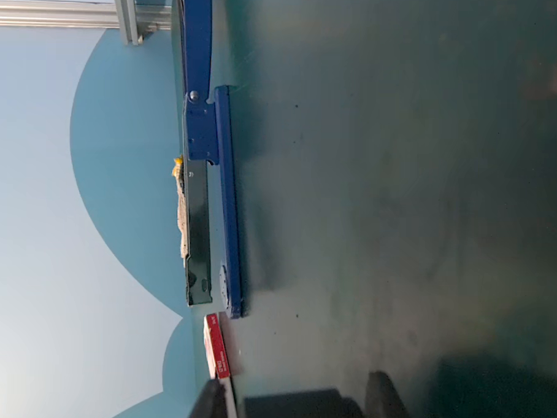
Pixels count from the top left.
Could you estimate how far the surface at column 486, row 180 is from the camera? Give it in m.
~0.067 meters.

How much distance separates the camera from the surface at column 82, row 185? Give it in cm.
~78.8 centimeters.

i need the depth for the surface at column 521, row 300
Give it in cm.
~6.4 centimeters.

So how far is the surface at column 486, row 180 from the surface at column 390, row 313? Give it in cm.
~4.5 centimeters.

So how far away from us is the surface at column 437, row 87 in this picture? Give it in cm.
~7.5 centimeters.

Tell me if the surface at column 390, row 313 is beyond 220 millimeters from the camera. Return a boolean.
False

